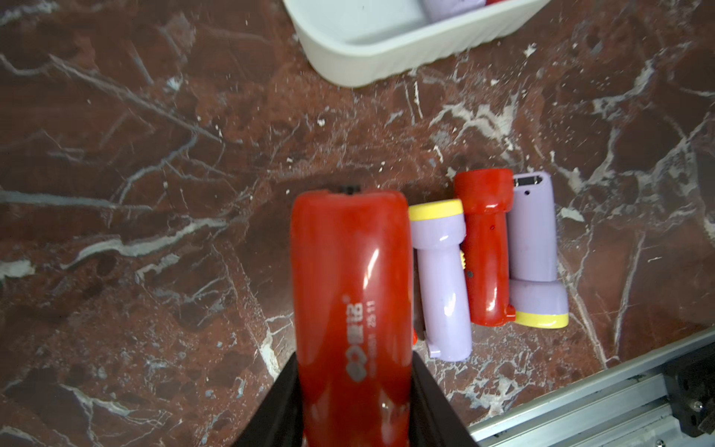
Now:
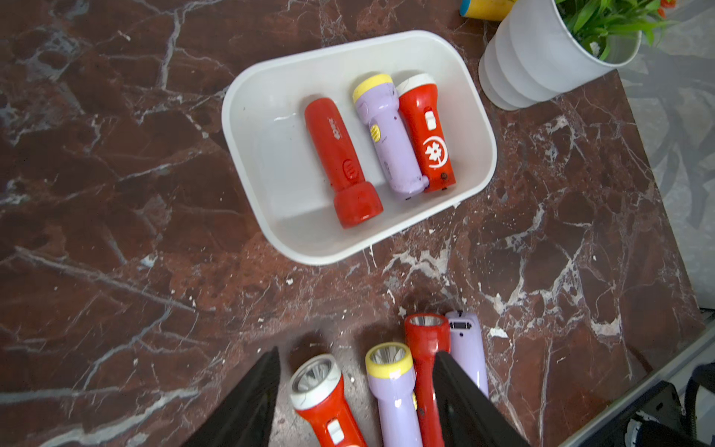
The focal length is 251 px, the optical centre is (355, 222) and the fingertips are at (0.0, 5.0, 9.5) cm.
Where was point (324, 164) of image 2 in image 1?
out of view
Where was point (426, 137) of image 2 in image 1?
out of view
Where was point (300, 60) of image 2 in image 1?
out of view
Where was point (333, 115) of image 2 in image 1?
out of view
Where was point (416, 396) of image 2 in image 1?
[465, 255]
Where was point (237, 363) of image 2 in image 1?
[265, 201]
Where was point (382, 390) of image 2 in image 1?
[424, 235]
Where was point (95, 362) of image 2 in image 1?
[128, 179]
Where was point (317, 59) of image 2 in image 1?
out of view
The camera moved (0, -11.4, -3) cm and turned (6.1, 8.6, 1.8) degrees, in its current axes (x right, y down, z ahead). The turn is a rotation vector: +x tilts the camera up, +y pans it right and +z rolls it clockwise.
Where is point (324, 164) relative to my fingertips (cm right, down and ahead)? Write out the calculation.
Match in image 1: out of view, so can't triangulate
Estimated depth ≈ 24.4 cm
Right of the camera ≈ -3.0 cm
Down from the camera ≈ -5.3 cm
Offset = (right, down, depth) - fingertips = (-3.0, -5.3, 24.4) - (0.0, 5.0, 9.5) = (-3.0, -10.3, 14.9) cm
Is that point where the fingertips would close? no
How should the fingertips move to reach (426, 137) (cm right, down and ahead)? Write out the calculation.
Match in image 1: out of view, so can't triangulate
Estimated depth ≈ 27.5 cm
Right of the camera ≈ 7.8 cm
Down from the camera ≈ -8.7 cm
Offset = (right, down, depth) - fingertips = (7.8, -8.7, 27.5) - (0.0, 5.0, 9.5) = (7.8, -13.7, 18.0) cm
Is that point where the fingertips would close? no
